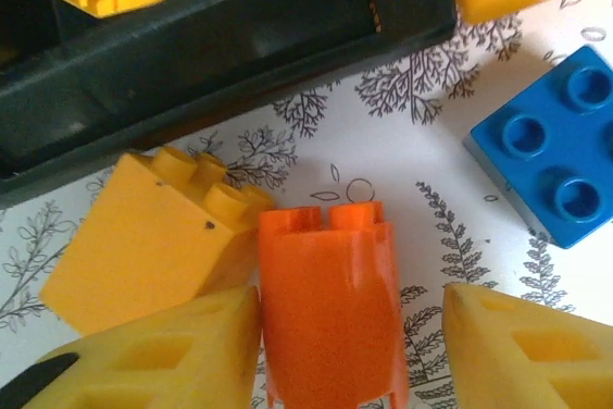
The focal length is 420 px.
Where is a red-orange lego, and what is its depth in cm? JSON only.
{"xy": [329, 300], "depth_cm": 8.0}
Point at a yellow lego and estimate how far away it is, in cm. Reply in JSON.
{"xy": [145, 235], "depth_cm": 9.0}
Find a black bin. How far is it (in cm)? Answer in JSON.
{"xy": [210, 39], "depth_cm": 8.3}
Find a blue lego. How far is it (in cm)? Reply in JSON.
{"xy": [579, 143], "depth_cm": 8.6}
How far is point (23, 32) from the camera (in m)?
0.120
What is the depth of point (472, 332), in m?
0.074
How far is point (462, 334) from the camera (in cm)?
7.9
